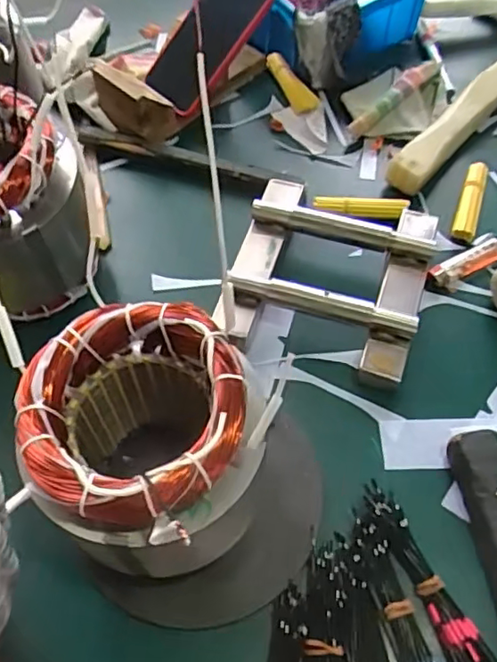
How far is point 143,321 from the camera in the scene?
14.22 inches

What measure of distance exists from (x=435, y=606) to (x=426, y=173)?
43.7 centimetres

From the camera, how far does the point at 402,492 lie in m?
0.471

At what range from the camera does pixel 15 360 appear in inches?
13.80

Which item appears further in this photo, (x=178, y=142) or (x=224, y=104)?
(x=224, y=104)

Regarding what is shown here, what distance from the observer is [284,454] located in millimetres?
477

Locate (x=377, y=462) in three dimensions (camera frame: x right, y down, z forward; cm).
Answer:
(10.7, 11.0, 48.3)

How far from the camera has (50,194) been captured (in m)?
0.482

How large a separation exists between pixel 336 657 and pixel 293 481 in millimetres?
131

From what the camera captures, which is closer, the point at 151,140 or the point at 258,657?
the point at 258,657

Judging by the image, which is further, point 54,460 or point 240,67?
point 240,67

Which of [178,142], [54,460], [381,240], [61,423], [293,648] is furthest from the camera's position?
[178,142]

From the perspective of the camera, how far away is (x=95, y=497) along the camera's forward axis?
296 mm

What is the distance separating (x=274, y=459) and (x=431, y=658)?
0.182m

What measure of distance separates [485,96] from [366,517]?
51.8cm

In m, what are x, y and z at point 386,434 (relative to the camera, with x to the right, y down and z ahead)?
(0.117, 0.089, 0.496)

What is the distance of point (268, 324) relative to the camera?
0.553 metres

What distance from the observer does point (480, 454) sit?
45.6 cm

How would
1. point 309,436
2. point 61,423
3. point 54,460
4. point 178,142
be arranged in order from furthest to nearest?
point 178,142 > point 309,436 > point 61,423 > point 54,460

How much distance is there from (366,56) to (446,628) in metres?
0.655

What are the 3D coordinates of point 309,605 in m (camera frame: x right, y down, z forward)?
(0.044, 0.200, 0.412)

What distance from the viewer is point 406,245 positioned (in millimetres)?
573

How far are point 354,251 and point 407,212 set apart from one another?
7.3 cm
